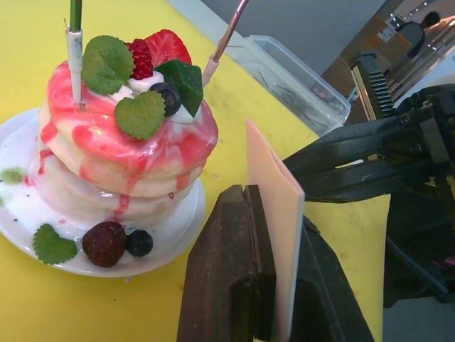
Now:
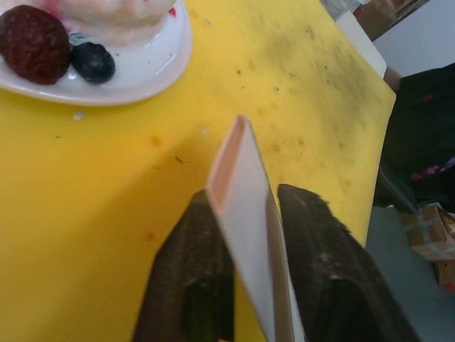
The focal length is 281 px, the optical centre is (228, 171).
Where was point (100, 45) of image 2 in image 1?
[143, 230]
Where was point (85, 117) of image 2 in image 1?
[133, 280]
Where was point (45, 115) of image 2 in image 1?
[108, 285]
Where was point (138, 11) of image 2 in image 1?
[167, 205]
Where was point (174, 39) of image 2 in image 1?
[191, 205]
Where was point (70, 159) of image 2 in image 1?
[124, 317]
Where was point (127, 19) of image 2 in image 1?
[160, 210]
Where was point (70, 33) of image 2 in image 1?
[126, 228]
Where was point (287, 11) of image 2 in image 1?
[278, 142]
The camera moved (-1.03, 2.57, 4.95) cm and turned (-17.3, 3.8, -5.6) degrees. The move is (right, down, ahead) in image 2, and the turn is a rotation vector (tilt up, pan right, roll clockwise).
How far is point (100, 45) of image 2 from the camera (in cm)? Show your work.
In image 1: (143, 230)
Lens distortion: small
Without the rotation = (143, 230) rotated by (17.3, -3.8, 5.6) degrees = (122, 135)
Shift in y = 135 - 45 = 90 px
Pixels from centre = 135 - 171 = -36 px
Depth = (focal length × move down - pixels from centre × move ahead) / shift = (281 × 2.57 - (-36) × 4.95) / 90 = (722.17 - (-178.2)) / 90 = 900.37 / 90 = 10.0 cm
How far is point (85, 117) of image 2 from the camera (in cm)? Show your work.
In image 1: (133, 280)
Lens distortion: small
Without the rotation = (133, 280) rotated by (17.3, -3.8, 5.6) degrees = (112, 182)
Shift in y = 182 - 117 = 65 px
Pixels from centre = 182 - 171 = 11 px
Depth = (focal length × move down - pixels from centre × move ahead) / shift = (281 × 2.57 - 11 × 4.95) / 65 = (722.17 - 54.45) / 65 = 667.72 / 65 = 10.3 cm
